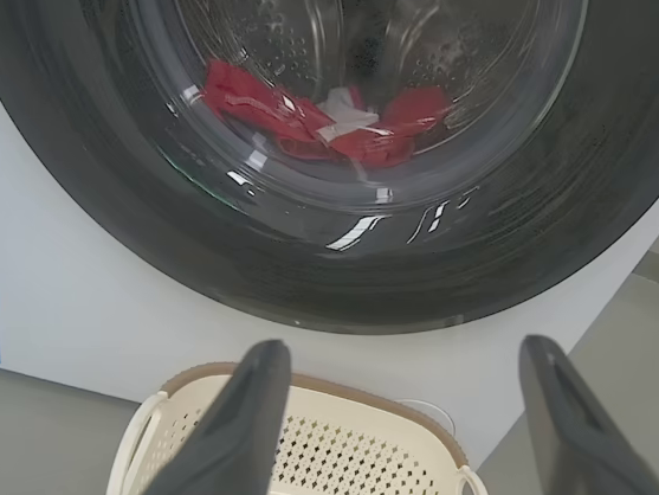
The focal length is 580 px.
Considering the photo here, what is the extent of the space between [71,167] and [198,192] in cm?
8.8

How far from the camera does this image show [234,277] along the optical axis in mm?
470

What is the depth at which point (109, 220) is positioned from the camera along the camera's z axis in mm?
456

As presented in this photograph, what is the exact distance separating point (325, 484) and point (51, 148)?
416 millimetres

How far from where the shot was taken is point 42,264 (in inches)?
21.09

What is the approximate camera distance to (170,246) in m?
0.461

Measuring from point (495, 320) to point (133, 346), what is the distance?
0.349m

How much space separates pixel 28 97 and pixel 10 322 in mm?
261

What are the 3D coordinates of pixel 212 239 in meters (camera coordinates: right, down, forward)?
(-0.088, -0.005, 0.455)

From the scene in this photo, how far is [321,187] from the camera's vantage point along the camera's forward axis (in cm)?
48.8

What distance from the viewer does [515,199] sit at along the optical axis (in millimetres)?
417

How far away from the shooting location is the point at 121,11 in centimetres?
41.2

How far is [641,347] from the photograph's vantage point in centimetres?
105.1

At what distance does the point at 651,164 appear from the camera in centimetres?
37.8

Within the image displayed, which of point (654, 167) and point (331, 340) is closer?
point (654, 167)

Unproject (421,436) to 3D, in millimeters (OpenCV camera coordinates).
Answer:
(92, 188, 563)

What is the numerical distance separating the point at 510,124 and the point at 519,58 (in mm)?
51

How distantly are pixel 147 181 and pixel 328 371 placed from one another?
0.847 feet

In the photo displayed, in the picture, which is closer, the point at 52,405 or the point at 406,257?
the point at 406,257

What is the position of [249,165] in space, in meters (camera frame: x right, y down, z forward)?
(-0.062, -0.064, 0.470)

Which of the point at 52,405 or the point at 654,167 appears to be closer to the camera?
the point at 654,167
